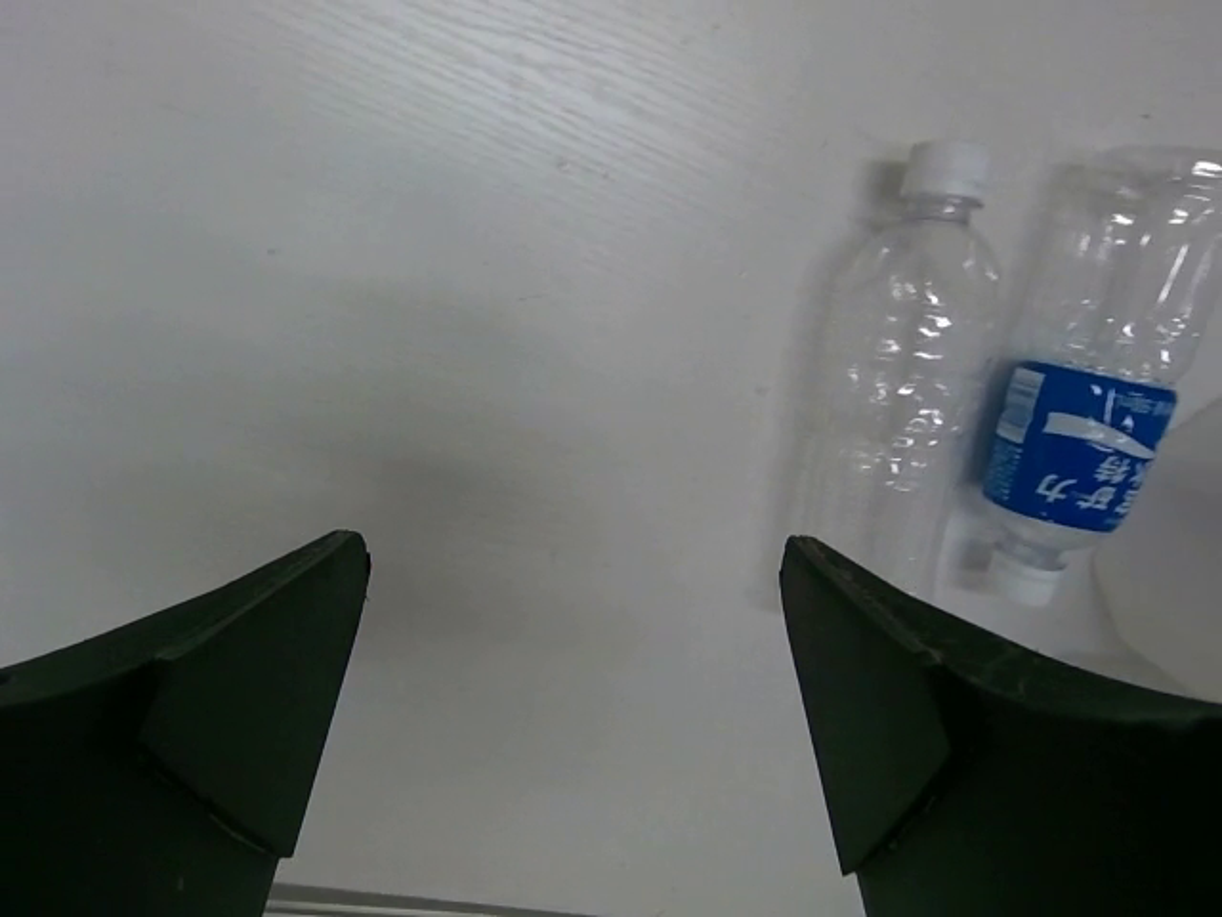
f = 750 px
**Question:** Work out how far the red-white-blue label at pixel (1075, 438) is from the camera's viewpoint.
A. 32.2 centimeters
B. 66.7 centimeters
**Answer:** A. 32.2 centimeters

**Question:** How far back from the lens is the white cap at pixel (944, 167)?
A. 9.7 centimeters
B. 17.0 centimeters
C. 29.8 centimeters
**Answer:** C. 29.8 centimeters

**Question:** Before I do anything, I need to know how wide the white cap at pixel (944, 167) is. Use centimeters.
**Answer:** 2.0 centimeters

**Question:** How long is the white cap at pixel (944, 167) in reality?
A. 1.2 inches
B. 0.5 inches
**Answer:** A. 1.2 inches

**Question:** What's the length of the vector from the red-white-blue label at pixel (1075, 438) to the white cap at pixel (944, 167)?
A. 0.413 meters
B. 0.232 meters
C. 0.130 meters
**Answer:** C. 0.130 meters

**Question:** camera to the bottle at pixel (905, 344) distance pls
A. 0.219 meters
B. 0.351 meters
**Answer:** B. 0.351 meters

